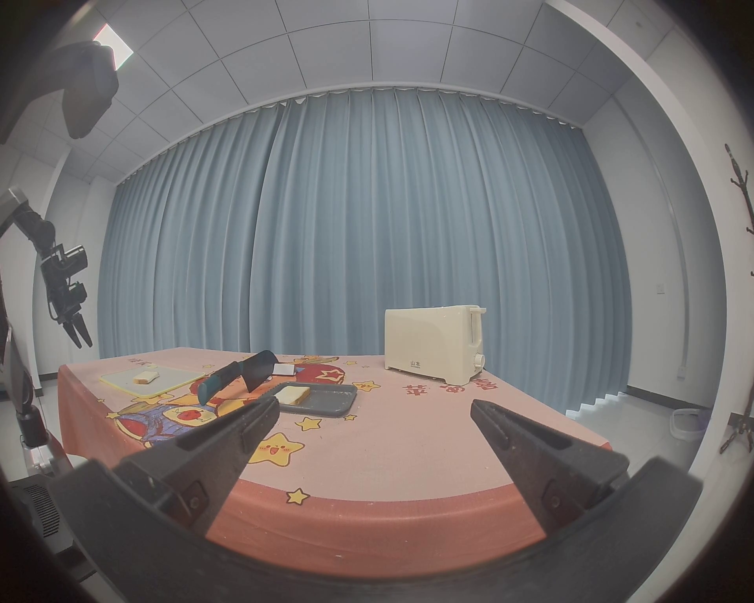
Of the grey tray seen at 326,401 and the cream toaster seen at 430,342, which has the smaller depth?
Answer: the grey tray
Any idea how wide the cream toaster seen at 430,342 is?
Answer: 14.8 cm
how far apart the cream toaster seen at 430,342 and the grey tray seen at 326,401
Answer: 23.8 cm
